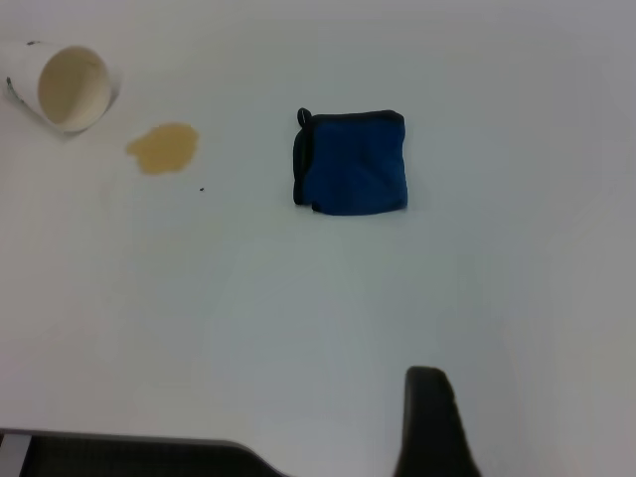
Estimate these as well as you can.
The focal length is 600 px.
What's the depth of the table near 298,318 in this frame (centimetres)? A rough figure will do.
approximately 53 centimetres

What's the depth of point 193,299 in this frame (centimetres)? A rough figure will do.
approximately 54 centimetres

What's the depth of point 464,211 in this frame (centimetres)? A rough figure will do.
approximately 57 centimetres

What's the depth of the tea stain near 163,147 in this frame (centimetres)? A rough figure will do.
approximately 64 centimetres

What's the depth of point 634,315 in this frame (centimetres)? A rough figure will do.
approximately 50 centimetres

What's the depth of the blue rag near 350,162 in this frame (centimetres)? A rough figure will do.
approximately 59 centimetres

